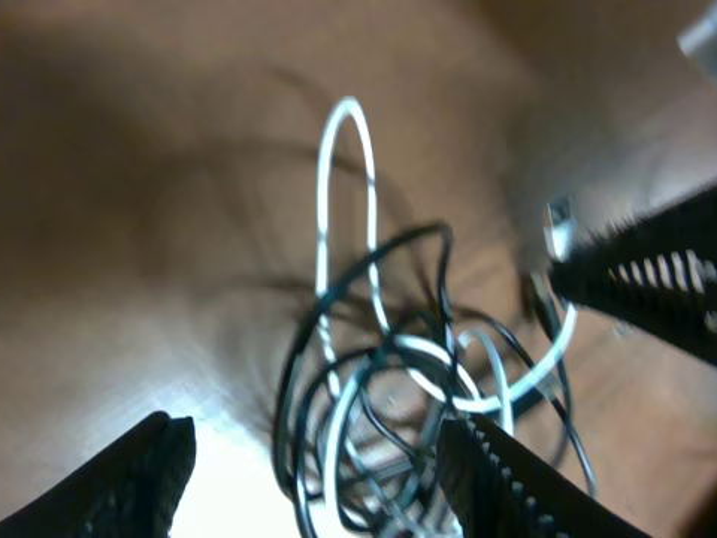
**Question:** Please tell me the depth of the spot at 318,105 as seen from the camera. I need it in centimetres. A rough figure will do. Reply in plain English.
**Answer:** About 19 cm.

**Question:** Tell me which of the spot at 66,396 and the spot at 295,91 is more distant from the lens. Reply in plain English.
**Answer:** Farther: the spot at 295,91

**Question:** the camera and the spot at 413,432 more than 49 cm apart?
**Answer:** No.

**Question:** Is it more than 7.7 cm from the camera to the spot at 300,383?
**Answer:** Yes.

